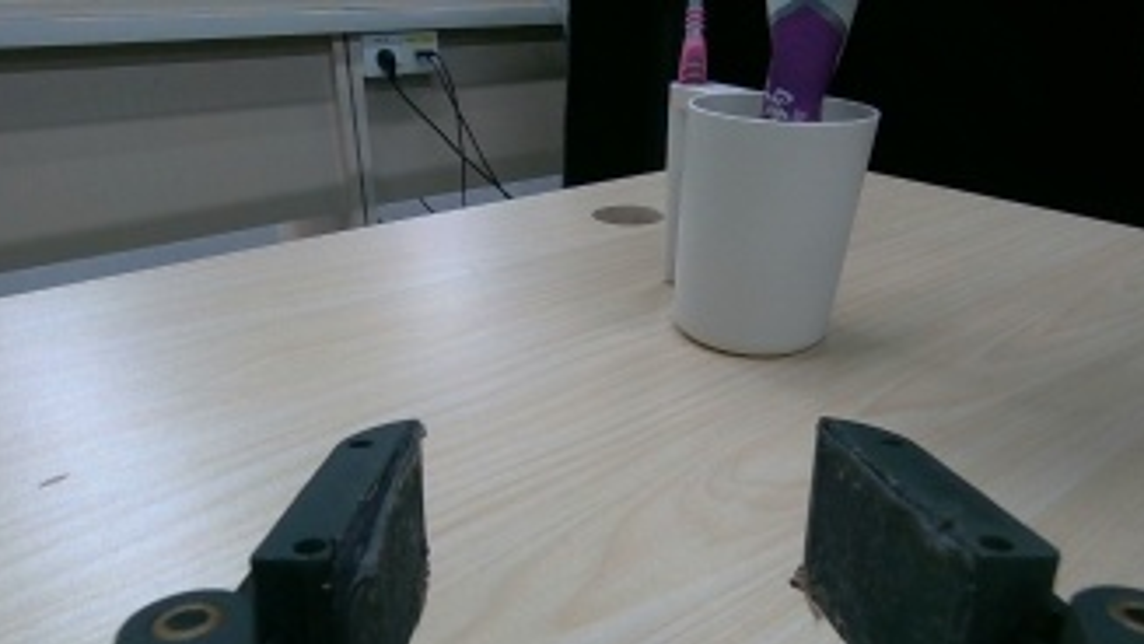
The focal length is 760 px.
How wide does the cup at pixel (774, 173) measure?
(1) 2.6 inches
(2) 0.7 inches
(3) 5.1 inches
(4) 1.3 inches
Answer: 1
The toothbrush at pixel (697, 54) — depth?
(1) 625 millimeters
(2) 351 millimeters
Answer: 2
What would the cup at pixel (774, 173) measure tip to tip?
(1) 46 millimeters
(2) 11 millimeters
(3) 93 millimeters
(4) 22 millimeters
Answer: 3
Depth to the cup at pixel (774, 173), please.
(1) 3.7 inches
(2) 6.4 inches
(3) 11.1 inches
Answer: 3
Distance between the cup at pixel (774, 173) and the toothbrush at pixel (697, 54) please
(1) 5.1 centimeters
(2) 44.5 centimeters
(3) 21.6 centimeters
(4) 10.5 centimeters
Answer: 4
